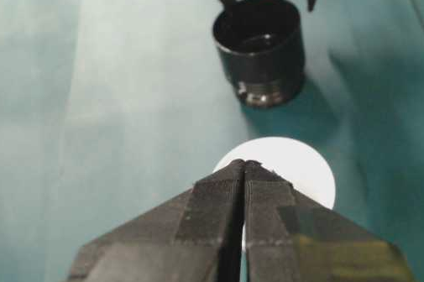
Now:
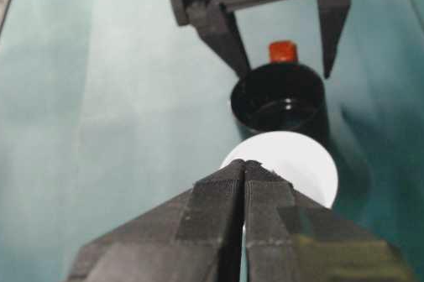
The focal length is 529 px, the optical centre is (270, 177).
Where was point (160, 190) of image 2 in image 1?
[148, 194]
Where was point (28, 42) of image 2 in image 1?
[13, 35]
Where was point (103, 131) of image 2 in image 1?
[90, 130]
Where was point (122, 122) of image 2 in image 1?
[109, 122]
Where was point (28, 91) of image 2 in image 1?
[13, 86]
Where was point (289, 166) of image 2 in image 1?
[281, 173]
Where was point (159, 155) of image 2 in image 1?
[147, 157]
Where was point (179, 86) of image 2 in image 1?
[169, 84]
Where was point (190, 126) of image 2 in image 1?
[180, 127]
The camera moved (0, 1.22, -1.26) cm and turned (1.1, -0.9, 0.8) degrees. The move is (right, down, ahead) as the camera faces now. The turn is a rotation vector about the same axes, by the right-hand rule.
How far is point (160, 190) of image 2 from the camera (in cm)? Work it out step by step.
In image 1: (148, 194)
Lens distortion: small
Without the rotation = (148, 194) rotated by (-1.1, 0.9, -0.8) degrees = (157, 206)
Parallax in y = 206 - 190 = 16 px
Pixels from centre = 206 - 177 = 29 px
Depth = (focal length * move down - pixels from centre * move ahead) / parallax = (529 * 1.22 - 29 * (-1.26)) / 16 = (645.38 - (-36.54)) / 16 = 681.92 / 16 = 42.6 cm
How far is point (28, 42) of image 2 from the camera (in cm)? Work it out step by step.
In image 1: (13, 35)
Lens distortion: small
Without the rotation = (13, 35) rotated by (-1.1, 0.9, -0.8) degrees = (23, 50)
Parallax in y = 50 - 42 = 8 px, too small to triangulate
Depth by eye ≈ 59.8 cm
